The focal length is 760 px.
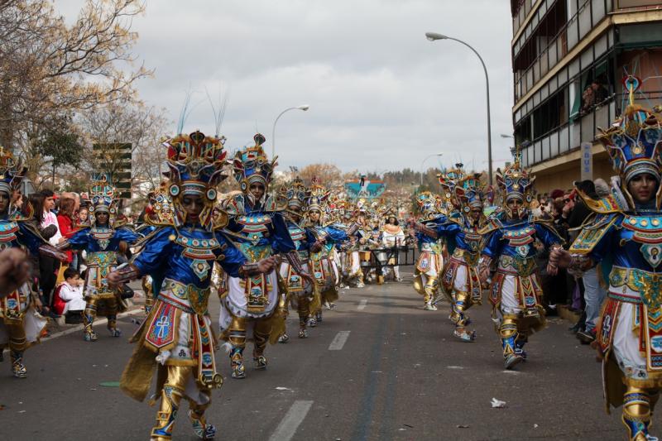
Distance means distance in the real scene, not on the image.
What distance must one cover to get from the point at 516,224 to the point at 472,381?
2.30m

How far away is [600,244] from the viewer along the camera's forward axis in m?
6.19

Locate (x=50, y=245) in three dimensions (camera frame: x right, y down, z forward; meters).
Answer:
(-3.57, 0.32, 9.61)

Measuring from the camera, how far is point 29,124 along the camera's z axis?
1981 centimetres

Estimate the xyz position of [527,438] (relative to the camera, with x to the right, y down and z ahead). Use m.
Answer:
(1.67, 1.86, 6.44)

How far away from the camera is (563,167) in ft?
100

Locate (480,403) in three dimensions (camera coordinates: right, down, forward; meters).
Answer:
(1.54, 1.88, 7.78)

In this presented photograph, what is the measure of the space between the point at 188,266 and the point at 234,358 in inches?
122

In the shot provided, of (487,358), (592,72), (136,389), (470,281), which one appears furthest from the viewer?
(592,72)

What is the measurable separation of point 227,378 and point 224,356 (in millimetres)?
1741

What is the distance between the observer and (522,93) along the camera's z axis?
129ft

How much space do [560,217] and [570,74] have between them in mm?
14995

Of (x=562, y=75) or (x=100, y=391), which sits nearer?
(x=100, y=391)

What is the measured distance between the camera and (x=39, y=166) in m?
24.3

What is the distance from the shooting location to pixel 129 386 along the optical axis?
6152mm

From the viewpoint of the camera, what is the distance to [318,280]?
49.1ft

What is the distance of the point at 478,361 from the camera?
34.4 feet

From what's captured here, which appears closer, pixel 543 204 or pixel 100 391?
pixel 100 391

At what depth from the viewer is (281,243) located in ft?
32.8

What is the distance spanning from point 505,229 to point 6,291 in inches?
305

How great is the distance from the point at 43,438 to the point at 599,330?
188 inches

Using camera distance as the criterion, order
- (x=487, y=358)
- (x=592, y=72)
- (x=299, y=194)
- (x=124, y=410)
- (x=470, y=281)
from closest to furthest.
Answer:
1. (x=124, y=410)
2. (x=487, y=358)
3. (x=470, y=281)
4. (x=299, y=194)
5. (x=592, y=72)
